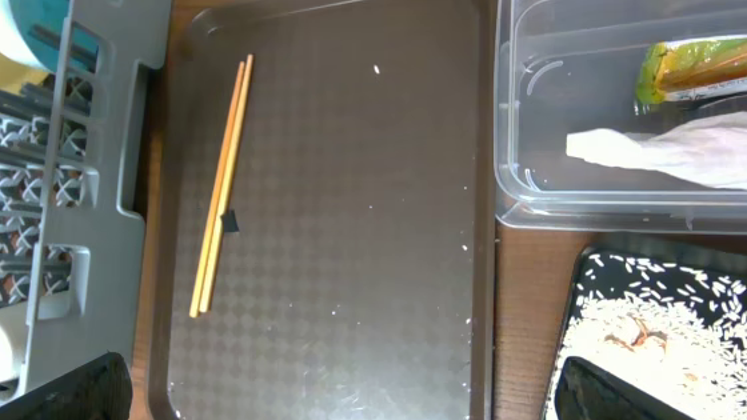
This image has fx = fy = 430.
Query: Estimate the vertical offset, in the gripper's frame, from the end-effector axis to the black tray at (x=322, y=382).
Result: Down by 180 millimetres.
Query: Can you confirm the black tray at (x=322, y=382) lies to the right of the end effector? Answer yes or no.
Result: No.
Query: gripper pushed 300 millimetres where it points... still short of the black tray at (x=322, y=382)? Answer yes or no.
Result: No.
